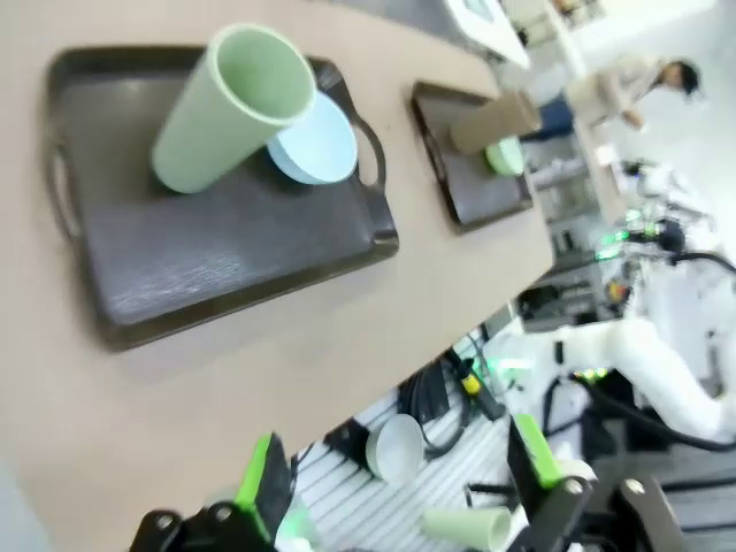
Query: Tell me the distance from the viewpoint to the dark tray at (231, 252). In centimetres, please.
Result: The depth is 39.6 cm.
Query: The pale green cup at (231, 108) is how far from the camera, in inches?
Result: 9.7 in from the camera.
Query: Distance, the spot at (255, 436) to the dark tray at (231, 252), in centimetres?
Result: 18.2 cm or so.
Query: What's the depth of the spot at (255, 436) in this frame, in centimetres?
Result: I'd estimate 38.1 cm.
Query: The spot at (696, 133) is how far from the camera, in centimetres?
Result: The depth is 339.7 cm.
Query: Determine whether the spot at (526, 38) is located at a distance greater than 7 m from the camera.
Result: No
